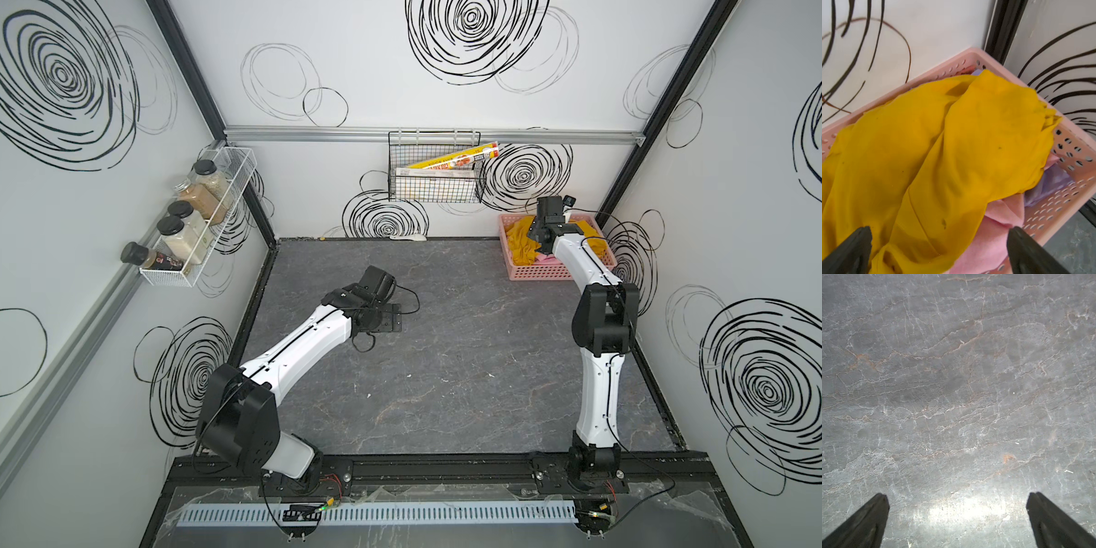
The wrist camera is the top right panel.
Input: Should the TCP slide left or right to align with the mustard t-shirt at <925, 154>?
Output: Left.
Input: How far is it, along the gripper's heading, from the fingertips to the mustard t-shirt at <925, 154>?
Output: 69 mm.
